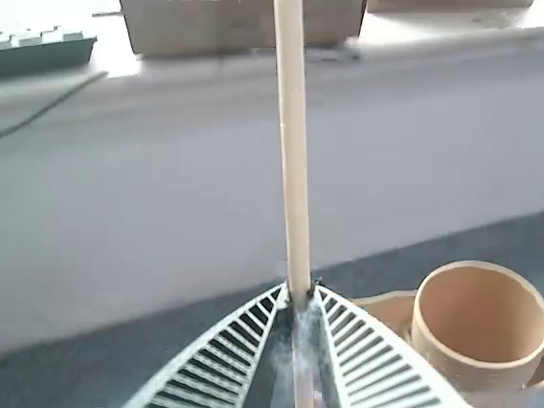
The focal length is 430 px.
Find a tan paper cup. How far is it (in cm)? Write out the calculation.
Position in the image: (482, 321)
Opposite edges: (480, 261), (480, 391)
Apparent size = 391 − 261 = 130 px
True size ≈ 8.0 cm
Depth = focal length × true size / apparent size = 430 × 8.0 / 130 = 26.5 cm
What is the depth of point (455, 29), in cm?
38.7
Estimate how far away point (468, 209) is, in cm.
58.4
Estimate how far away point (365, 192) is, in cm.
50.7
